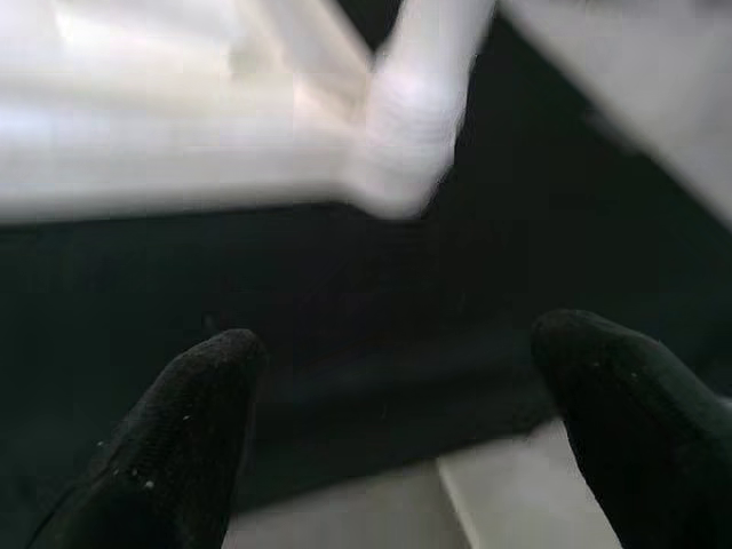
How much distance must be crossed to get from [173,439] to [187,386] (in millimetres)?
11

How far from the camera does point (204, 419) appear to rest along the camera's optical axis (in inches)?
2.79

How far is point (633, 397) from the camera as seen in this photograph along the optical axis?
69 millimetres

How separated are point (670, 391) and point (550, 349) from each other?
27mm

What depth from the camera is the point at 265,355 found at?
0.352 ft

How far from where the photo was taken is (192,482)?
6.5 centimetres

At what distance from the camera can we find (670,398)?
65 millimetres

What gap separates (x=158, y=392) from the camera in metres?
0.07

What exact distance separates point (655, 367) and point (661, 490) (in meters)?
0.02

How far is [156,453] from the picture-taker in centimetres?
6.2

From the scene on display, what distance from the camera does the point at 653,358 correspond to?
2.81 inches

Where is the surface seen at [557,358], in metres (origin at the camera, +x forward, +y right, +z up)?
(0.089, 0.036, -0.016)

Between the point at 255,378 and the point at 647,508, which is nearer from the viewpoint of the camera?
the point at 647,508

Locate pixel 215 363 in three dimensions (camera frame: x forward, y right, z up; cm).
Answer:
(8.1, -2.7, -1.6)

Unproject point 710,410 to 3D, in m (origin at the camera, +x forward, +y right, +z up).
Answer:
(0.062, 0.046, -0.018)

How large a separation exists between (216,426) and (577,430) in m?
0.06

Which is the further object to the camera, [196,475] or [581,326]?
[581,326]

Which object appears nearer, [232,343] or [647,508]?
[647,508]

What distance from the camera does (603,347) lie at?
0.257 ft

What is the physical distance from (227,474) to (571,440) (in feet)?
0.20
